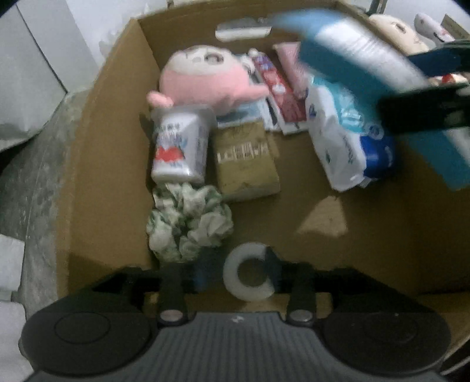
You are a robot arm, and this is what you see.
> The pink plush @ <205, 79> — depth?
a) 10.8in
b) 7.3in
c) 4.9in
b)
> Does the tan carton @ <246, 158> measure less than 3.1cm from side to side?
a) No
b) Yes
a)
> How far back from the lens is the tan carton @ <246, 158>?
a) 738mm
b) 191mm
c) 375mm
b)
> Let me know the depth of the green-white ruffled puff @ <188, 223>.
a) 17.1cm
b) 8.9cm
a)
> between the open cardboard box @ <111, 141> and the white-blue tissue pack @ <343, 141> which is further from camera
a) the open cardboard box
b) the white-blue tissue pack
b)
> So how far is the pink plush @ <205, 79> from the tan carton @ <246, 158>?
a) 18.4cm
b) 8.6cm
b)
